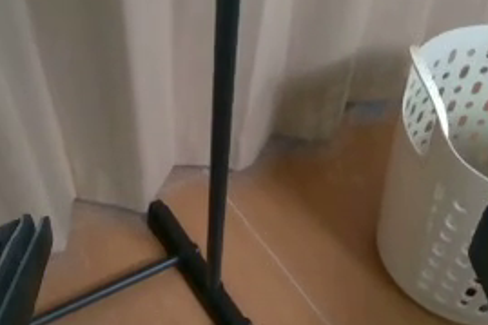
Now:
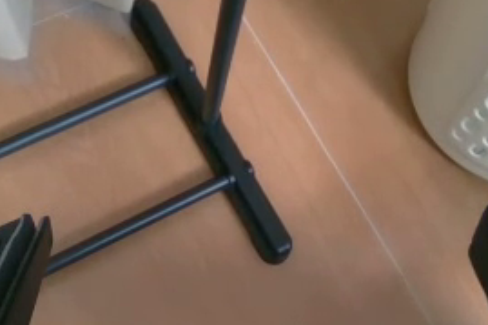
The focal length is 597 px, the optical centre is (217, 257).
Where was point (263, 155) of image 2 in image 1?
[262, 317]
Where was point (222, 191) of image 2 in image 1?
out of view
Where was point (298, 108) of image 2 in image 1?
[288, 277]
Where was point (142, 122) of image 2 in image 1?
[158, 295]
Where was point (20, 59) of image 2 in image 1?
[60, 253]
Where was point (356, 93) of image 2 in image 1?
[336, 263]
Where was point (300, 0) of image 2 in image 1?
[283, 198]
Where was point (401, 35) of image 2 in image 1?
[369, 217]
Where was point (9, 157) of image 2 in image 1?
out of view
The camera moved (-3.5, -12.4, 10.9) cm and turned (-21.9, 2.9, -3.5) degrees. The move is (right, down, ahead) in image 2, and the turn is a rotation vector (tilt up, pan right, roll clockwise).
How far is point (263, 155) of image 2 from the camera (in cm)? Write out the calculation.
In image 1: (262, 317)
Lens distortion: small
With the camera's turn undone = (262, 317) rotated by (21.9, -2.9, 3.5) degrees = (236, 86)
Disparity in y = 86 - 155 = -69 px
Pixels from centre = 86 - 257 = -171 px
Depth = (focal length · move down - pixels from centre · move ahead) / disparity = (597 · (-12.4) - (-171) · 10.9) / (-69) = (-7402.8 - (-1863.9)) / (-69) = -5538.9 / (-69) = 80.3 cm
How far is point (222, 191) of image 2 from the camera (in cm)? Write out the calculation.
In image 1: out of view, so can't triangulate
Depth by eye ≈ 77.1 cm
